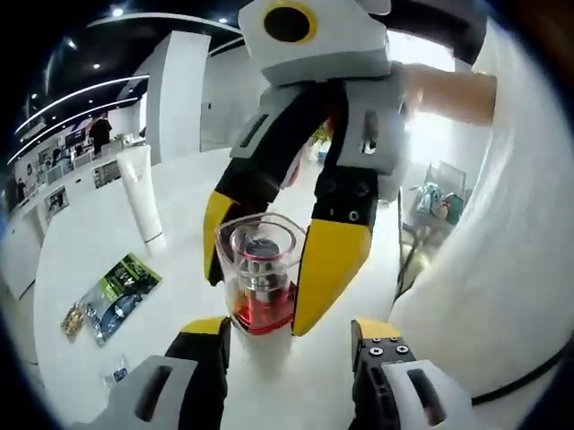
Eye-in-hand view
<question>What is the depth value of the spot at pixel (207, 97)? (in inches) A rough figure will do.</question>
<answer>101 in.</answer>
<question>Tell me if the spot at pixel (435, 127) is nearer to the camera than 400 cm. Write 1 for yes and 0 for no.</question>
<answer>1</answer>
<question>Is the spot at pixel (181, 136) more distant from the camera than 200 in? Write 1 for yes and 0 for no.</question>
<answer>0</answer>
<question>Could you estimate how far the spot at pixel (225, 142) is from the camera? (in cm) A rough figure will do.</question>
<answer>288 cm.</answer>
